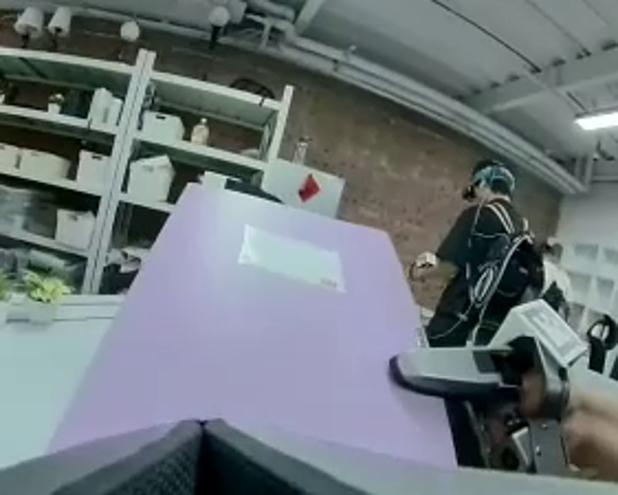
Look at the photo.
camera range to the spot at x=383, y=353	25.5 centimetres.
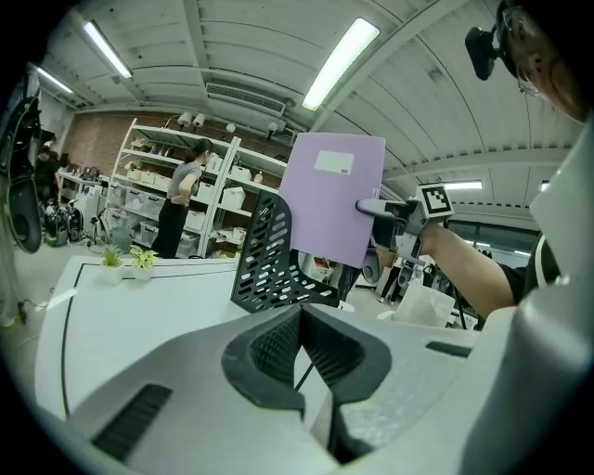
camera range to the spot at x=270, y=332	7.5 centimetres.
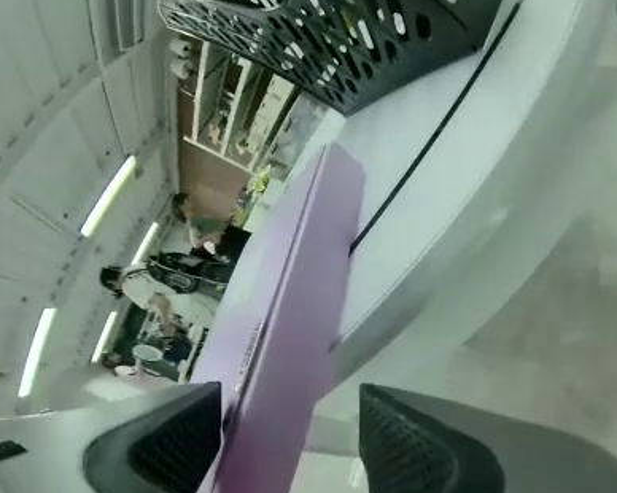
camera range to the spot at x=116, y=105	224.6 centimetres.
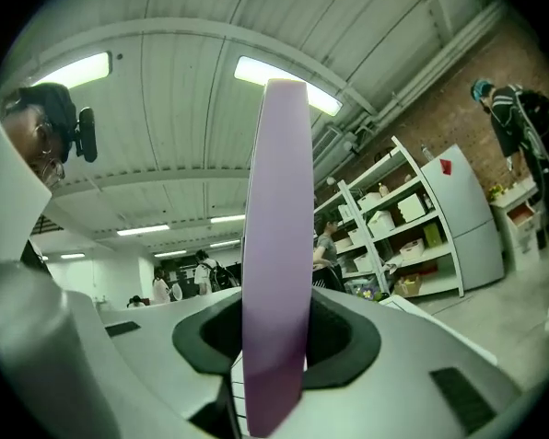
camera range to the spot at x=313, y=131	202.7 centimetres.
